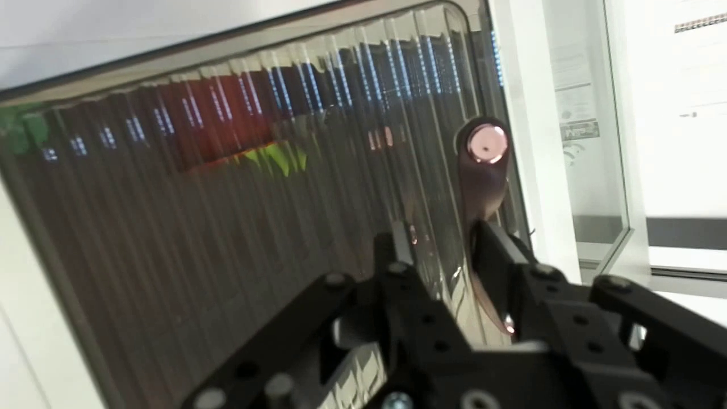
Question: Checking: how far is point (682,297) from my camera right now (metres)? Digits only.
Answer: 1.64

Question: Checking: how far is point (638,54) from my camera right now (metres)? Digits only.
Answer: 2.85

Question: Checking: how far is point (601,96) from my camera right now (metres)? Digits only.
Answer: 1.45

